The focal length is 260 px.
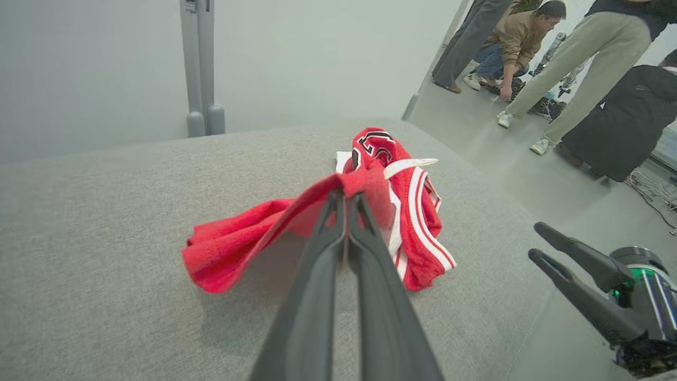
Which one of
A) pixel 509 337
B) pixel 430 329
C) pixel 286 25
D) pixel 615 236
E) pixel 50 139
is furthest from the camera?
pixel 615 236

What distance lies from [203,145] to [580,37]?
2360 mm

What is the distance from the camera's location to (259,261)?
0.845ft

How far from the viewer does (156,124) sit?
599 mm

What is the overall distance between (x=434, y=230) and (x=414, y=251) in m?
0.07

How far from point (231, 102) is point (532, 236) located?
2.465ft

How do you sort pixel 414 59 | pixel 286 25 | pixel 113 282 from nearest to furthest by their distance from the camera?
pixel 113 282, pixel 286 25, pixel 414 59

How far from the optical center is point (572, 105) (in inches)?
65.67

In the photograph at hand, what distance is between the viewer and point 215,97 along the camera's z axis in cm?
66.3

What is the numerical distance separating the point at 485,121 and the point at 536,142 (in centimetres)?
42.7

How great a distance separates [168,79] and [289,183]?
43.3 cm

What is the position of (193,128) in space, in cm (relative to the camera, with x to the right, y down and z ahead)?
(-36.1, -13.9, 65.0)

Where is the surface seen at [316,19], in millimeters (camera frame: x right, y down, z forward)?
(-54, -440, 688)

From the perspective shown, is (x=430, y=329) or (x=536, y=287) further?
(x=536, y=287)

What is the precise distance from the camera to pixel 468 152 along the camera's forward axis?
1498 millimetres

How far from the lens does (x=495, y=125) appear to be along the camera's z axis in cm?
197.5

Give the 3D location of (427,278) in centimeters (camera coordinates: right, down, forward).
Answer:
(9.7, 10.2, 27.4)

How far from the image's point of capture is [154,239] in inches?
9.64

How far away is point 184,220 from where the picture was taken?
0.27 m

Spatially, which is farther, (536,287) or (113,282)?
(536,287)

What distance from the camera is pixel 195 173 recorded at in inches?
12.85

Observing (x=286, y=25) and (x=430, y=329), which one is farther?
(x=286, y=25)

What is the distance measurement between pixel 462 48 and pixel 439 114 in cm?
83.5
